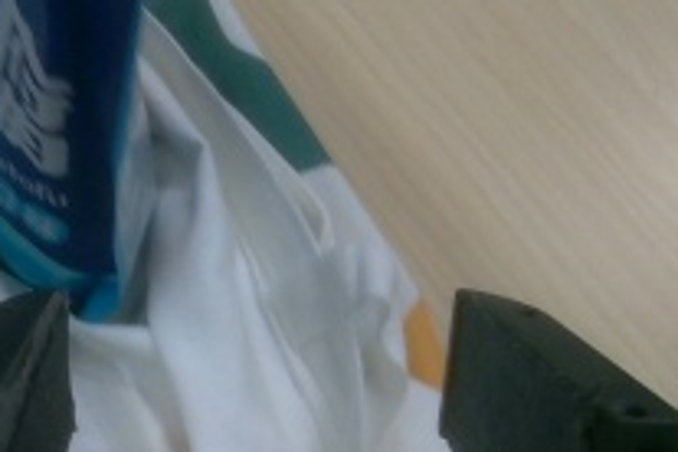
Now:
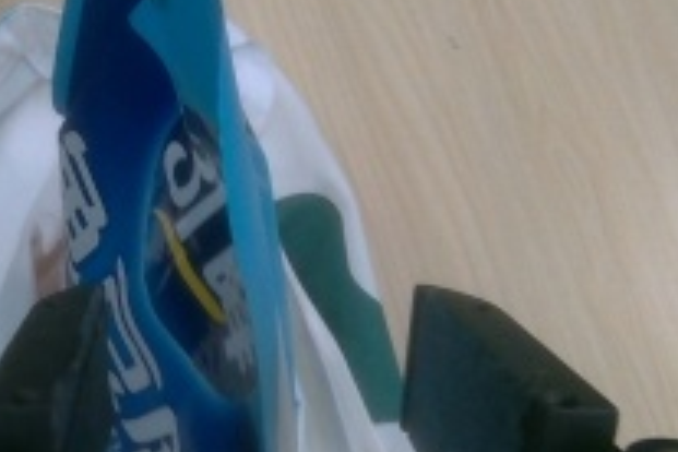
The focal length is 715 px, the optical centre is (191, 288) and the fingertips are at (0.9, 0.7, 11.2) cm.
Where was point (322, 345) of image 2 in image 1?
[216, 103]
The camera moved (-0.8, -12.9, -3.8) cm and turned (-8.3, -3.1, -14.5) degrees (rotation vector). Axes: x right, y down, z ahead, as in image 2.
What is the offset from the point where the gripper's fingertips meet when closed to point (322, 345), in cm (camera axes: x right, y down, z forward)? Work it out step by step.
Same point in image 1: (216, 103)
Lens distortion: small
With the camera's turn undone = (216, 103) rotated by (8.3, 3.1, 14.5) degrees = (318, 5)
Disparity in y = 5 − 345 = -340 px
Pixels from centre = 5 − 288 = -283 px
Depth = (focal length × move down − pixels from centre × move ahead) / disparity = (715 × (-12.9) − (-283) × (-3.8)) / (-340) = (-9223.5 − 1075.4) / (-340) = -10298.9 / (-340) = 30.3 cm
Right of the camera = (x − centre x) × depth / focal length = (322 − 191) × 30.3 / 715 = 5.6 cm
Down from the camera = (y − centre y) × depth / focal length = (345 − 288) × 30.3 / 715 = 2.4 cm
Offset = (right, down, depth) − fingertips = (5.6, 2.4, 30.3) − (0.9, 0.7, 11.2) = (4.7, 1.7, 19.1) cm
Between the fingers? no
